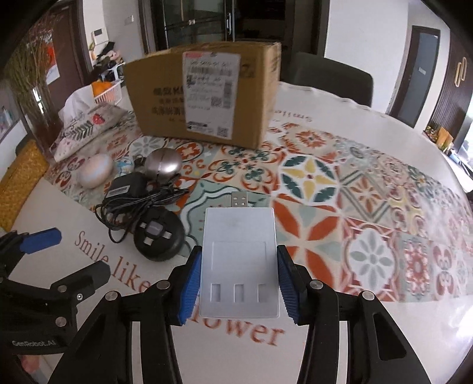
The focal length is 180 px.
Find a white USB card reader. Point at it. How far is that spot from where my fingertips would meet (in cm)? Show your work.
Where the fingertips would meet: at (240, 253), depth ≈ 12.9 cm
White USB card reader: at (239, 276), depth ≈ 10.3 cm
Ahead = object depth - fingertip depth = 10.3 - 12.9 = -2.6 cm
Right of the fingertips ≈ -0.1 cm
Down from the fingertips ≈ 0.7 cm
Distance = √(ahead² + right² + down²) = √((-2.6)² + (-0.1)² + 0.7²) = 2.7 cm
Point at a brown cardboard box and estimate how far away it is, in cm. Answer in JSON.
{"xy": [153, 78], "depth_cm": 19.7}
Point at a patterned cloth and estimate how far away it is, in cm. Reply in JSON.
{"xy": [362, 218], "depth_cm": 19.4}
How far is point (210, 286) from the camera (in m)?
0.10
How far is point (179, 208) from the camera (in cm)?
20.6
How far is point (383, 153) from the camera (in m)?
0.28
